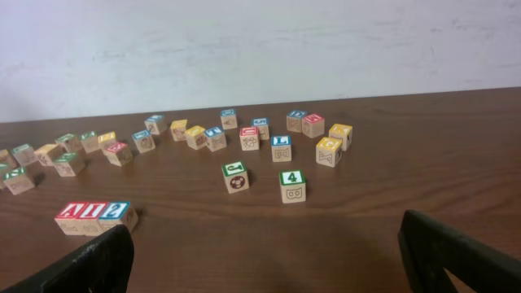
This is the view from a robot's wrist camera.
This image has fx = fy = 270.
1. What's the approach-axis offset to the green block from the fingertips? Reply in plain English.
I'd say 237 millimetres.
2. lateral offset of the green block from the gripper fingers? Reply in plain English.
Roughly 31 millimetres left.
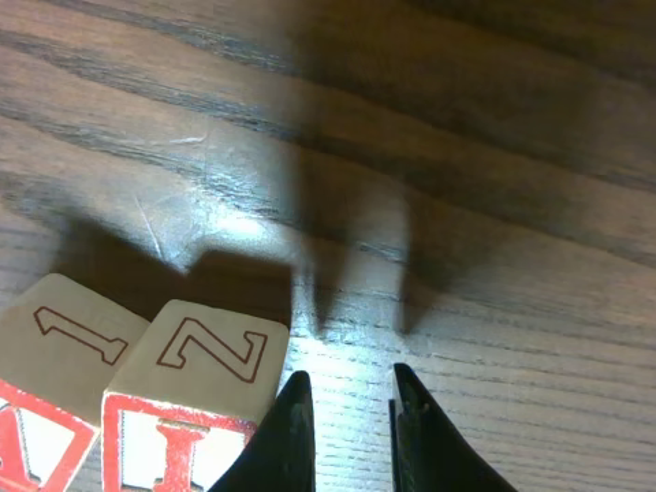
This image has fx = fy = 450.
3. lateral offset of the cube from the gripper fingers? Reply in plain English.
Roughly 61 millimetres left.
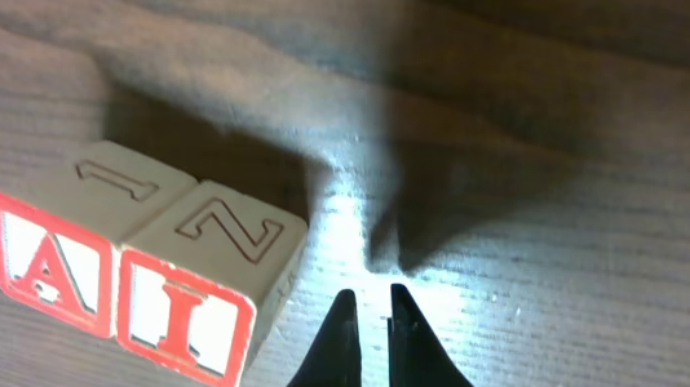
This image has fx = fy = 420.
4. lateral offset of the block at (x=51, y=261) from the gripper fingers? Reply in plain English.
Roughly 65 millimetres left.
